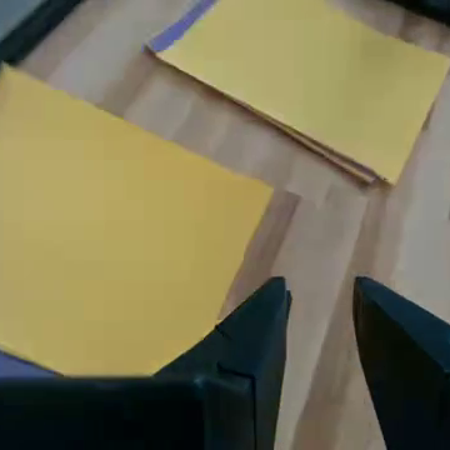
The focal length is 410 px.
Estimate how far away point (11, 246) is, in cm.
34.2
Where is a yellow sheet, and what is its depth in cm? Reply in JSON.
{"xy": [68, 229], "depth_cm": 35.7}
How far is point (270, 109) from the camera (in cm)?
46.5
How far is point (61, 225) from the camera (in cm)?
35.8
